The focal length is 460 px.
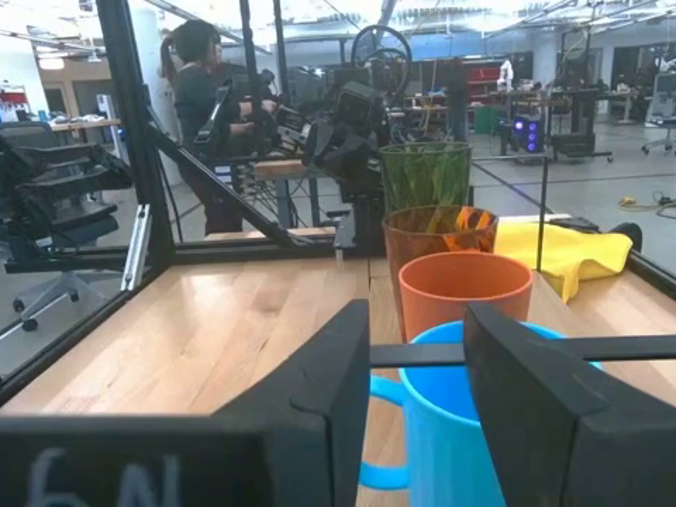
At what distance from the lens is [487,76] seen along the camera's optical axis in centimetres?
463.5

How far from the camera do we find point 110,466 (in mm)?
37

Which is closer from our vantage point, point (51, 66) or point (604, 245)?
point (604, 245)

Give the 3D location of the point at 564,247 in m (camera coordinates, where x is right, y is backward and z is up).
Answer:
(0.337, -0.658, 0.010)

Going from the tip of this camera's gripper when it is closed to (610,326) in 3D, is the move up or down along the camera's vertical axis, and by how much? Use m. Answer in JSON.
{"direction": "down", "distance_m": 0.060}

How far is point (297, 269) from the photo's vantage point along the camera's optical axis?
741 mm

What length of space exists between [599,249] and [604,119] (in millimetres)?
4953

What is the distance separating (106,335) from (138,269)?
0.190 meters

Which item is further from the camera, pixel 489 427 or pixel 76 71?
pixel 76 71

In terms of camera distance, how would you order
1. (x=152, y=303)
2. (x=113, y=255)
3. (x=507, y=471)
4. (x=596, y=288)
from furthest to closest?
(x=113, y=255)
(x=152, y=303)
(x=596, y=288)
(x=507, y=471)

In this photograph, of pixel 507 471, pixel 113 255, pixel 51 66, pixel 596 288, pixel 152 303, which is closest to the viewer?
pixel 507 471

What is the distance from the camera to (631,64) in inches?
176.23

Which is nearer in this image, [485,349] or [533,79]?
[485,349]

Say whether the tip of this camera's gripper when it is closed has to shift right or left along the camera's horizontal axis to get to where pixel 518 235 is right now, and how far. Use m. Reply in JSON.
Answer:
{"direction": "right", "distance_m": 0.257}

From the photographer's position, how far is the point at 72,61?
171.82 inches

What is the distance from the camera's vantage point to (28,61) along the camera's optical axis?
4.154 meters

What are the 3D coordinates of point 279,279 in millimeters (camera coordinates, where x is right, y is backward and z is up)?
(-87, -698, -39)

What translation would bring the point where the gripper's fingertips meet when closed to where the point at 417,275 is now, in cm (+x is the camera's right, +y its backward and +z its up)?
(3.8, -20.4, 0.4)

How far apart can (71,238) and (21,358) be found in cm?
39.5

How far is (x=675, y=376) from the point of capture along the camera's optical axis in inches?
14.76

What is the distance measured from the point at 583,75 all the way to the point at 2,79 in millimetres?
5401

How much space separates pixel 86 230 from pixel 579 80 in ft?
16.469

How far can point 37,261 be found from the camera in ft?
2.788

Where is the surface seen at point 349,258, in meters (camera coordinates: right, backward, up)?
(0.021, -0.762, -0.008)

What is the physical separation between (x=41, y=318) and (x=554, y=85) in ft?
16.552

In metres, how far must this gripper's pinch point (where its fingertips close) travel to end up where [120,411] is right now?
0.384

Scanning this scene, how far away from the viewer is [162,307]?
0.637 meters
